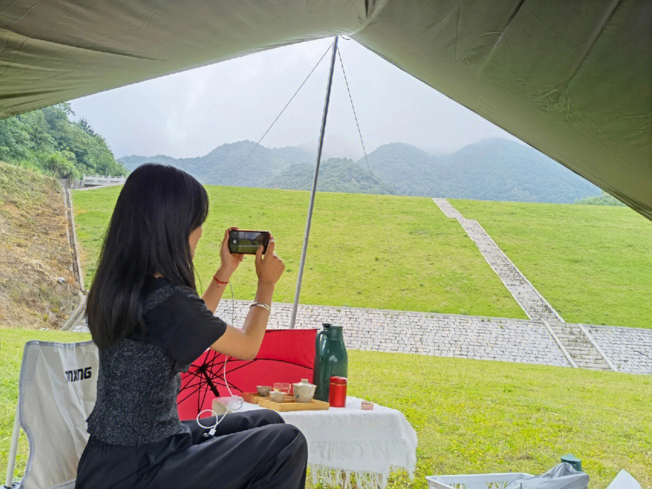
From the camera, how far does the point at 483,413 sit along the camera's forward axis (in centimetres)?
721

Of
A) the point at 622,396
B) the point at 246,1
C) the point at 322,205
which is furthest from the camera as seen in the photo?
the point at 322,205

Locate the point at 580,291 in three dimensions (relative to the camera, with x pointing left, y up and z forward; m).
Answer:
(-7.37, -1.37, 17.48)

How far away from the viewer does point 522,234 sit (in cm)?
2198

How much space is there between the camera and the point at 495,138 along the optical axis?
185 feet

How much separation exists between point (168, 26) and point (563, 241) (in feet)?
71.4

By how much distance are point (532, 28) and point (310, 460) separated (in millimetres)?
1399

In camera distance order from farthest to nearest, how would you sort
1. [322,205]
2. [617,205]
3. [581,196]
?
[581,196] > [617,205] > [322,205]

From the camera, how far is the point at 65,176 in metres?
20.1

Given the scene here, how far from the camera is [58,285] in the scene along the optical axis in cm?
1521

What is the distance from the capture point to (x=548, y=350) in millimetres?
13201

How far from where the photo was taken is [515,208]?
83.3 feet

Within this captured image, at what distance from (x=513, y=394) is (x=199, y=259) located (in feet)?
38.7

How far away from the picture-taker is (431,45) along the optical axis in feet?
6.77

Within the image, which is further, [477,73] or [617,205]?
[617,205]

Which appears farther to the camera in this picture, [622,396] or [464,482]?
[622,396]

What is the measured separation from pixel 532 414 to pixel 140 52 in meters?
7.01

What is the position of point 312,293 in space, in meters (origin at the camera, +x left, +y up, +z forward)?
(0.36, -1.33, 16.38)

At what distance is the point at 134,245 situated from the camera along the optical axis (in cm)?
123

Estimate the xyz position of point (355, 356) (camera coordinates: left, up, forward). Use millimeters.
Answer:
(-524, -2031, 10906)

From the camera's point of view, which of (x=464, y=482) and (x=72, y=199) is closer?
(x=464, y=482)

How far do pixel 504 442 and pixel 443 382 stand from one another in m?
3.70

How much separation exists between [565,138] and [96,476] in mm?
1768
